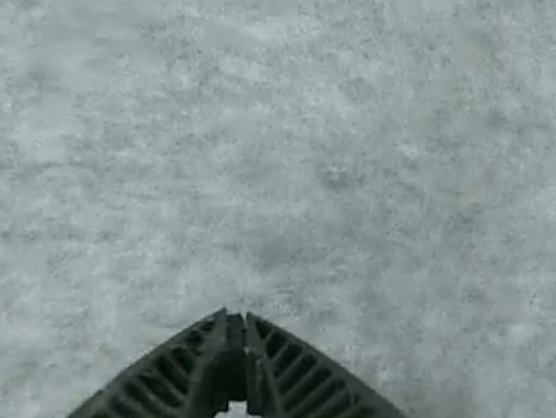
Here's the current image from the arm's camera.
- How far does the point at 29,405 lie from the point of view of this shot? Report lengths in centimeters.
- 16.3 cm
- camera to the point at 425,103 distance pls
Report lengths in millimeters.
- 205 mm
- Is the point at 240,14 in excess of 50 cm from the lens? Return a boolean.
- false
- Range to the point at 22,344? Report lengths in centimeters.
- 16.7 cm
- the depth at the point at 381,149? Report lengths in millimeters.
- 198 mm
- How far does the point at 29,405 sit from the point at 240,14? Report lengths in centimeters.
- 12.6 cm
